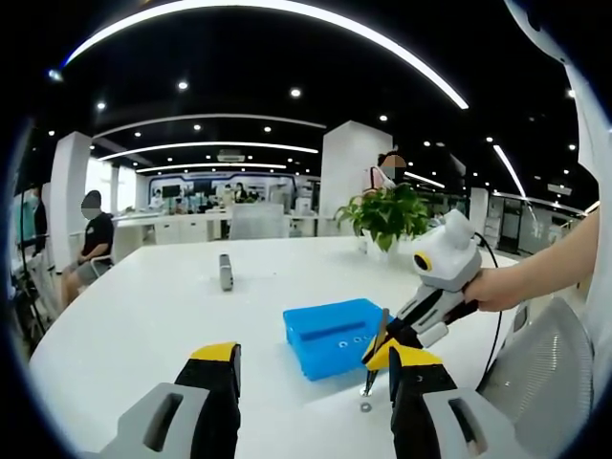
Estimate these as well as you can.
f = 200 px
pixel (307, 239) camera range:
4 ft
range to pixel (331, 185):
11 ft
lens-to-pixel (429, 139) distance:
10 ft
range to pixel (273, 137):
14 ft
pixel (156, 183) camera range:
14 ft
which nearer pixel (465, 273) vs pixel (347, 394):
pixel (465, 273)
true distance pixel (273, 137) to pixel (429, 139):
12 ft
